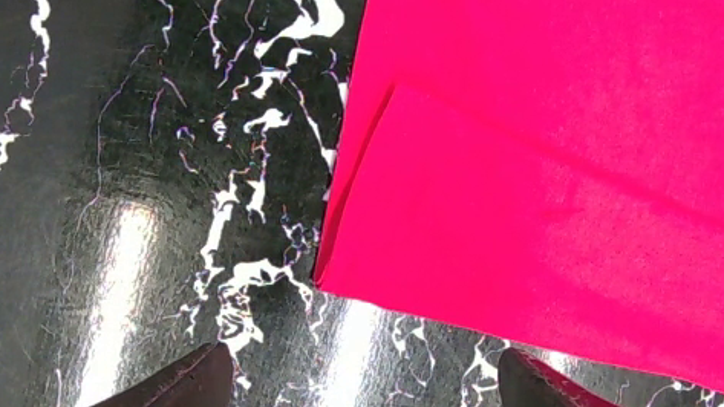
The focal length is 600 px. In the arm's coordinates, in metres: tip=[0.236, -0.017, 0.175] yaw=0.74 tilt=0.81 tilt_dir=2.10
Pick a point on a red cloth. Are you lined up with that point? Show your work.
Red cloth: pixel (600, 162)
Where the gripper would land if it went straight down: (298, 296)
Error right in the image ≈ 0.168 m
Error up in the image ≈ 0.076 m
Image right, in the arm's axes = (cos(yaw), sin(yaw)) = (cos(0.74), sin(0.74)) = (0.738, 0.674)
Image up, in the arm's axes = (-sin(yaw), cos(yaw)) = (-0.674, 0.738)
Move = error right * image right + error up * image up = 0.168 * (0.738, 0.674) + 0.076 * (-0.674, 0.738) = (0.073, 0.169) m
Target = tip + move = (0.236, -0.017) + (0.073, 0.169) = (0.309, 0.152) m
Length of the move = sqrt(0.073^2 + 0.169^2) = 0.184 m
Lined up (within 0.02 m)? 0.184 >= 0.02, so no
